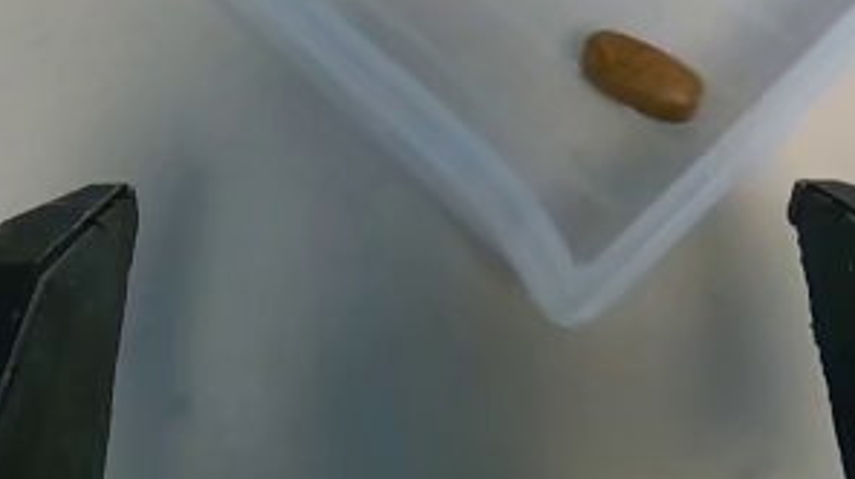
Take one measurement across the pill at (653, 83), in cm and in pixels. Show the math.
Physical size ≈ 2.1 cm
Endpoints: (578, 45), (699, 106)
Size in pixels = √((699 − 578)² + (106 − 45)²) = 136 px
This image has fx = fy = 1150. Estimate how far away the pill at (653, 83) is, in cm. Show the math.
Depth = focal length × physical size ÷ size in pixels = 1150 × 2.1 ÷ 136 = 17.8 cm
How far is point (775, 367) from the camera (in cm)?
15.9
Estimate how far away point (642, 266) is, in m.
0.165
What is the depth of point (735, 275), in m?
0.166
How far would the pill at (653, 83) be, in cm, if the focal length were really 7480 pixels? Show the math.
Depth = focal length × physical size ÷ size in pixels = 7480 × 2.1 ÷ 136 = 115.5 cm
